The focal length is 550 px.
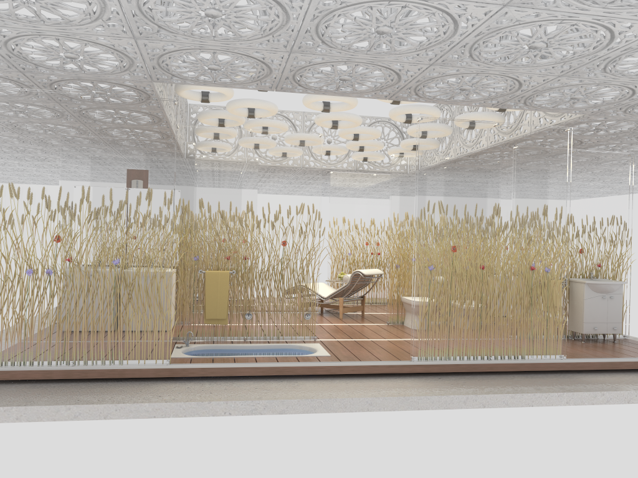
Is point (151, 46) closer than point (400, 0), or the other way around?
point (400, 0)

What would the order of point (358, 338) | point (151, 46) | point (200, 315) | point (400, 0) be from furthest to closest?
1. point (358, 338)
2. point (200, 315)
3. point (151, 46)
4. point (400, 0)

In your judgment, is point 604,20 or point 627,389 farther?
point 627,389

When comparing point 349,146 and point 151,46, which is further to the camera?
point 349,146

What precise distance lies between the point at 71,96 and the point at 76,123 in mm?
255

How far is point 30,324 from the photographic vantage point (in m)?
5.17

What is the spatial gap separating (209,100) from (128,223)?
2.41m

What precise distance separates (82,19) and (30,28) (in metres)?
0.49

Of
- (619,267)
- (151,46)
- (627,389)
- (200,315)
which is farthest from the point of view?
(619,267)

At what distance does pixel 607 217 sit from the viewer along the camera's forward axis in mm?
7670

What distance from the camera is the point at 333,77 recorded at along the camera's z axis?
517 cm

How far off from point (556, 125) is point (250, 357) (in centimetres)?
475

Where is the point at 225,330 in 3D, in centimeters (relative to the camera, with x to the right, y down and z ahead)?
(-114, 111, 673)

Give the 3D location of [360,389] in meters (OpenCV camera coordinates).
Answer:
(0.40, 1.46, 5.35)

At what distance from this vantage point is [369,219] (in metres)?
10.9

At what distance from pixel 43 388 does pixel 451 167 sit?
180 inches

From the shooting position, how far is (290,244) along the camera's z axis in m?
6.87

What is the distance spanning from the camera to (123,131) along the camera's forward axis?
17.4 ft

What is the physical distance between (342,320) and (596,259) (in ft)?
12.3

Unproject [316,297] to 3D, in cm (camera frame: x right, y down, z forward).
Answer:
(-3, 74, 694)

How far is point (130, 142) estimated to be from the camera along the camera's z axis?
5329 mm

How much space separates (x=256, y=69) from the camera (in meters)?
5.03

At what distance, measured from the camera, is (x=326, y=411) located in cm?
500
